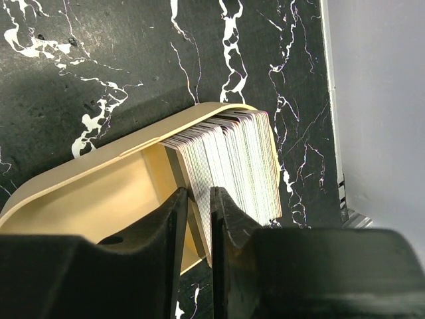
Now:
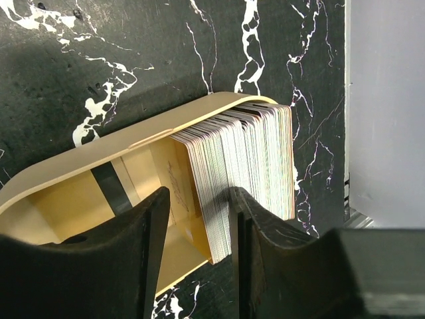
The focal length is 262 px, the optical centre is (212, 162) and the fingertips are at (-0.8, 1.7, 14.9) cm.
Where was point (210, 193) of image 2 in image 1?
[198, 193]
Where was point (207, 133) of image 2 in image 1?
[191, 138]
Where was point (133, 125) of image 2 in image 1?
[126, 136]
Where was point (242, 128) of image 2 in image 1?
[223, 133]
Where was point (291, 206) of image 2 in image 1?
[277, 206]
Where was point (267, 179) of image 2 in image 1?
[251, 180]
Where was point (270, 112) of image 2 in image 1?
[248, 118]
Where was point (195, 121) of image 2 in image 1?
[180, 129]
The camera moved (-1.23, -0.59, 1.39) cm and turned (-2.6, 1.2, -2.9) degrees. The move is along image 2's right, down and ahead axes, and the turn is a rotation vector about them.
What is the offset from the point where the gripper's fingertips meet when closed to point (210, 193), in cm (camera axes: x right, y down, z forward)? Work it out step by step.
In image 1: (198, 193)
Lens distortion: small
Without the rotation = (198, 193) rotated by (2.6, -1.2, 2.9) degrees = (191, 180)
Parallax in x = 191 − 210 = -19 px
Pixels from centre = 191 − 212 = -21 px
Depth = (focal length × move right − pixels from centre × move ahead) / parallax = (262 × (-1.23) − (-21) × 1.39) / (-19) = (-322.26 − (-29.19)) / (-19) = -293.07 / (-19) = 15.4 cm
Right of the camera = (x − centre x) × depth / focal length = (210 − 212) × 15.4 / 262 = -0.1 cm
Down from the camera = (y − centre y) × depth / focal length = (193 − 162) × 15.4 / 262 = 1.8 cm
From the fingertips = (right, down, depth) − fingertips = (-0.1, 1.8, 15.4) − (-0.8, 1.7, 14.9) = (0.7, 0.1, 0.5) cm
Would closing now pinch that exact spot? yes
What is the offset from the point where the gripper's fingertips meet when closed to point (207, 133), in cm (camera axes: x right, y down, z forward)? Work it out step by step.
In image 1: (191, 138)
Lens distortion: small
Without the rotation = (191, 138) rotated by (2.6, -1.2, 2.9) degrees = (187, 125)
Parallax in x = 187 − 207 = -20 px
Pixels from centre = 187 − 212 = -25 px
Depth = (focal length × move right − pixels from centre × move ahead) / parallax = (262 × (-1.23) − (-25) × 1.39) / (-20) = (-322.26 − (-34.75)) / (-20) = -287.51 / (-20) = 14.4 cm
Right of the camera = (x − centre x) × depth / focal length = (207 − 212) × 14.4 / 262 = -0.3 cm
Down from the camera = (y − centre y) × depth / focal length = (133 − 162) × 14.4 / 262 = -1.6 cm
From the fingertips = (right, down, depth) − fingertips = (-0.3, -1.6, 14.4) − (-0.8, 1.7, 14.9) = (0.5, -3.3, -0.5) cm
Would closing now pinch that exact spot? no
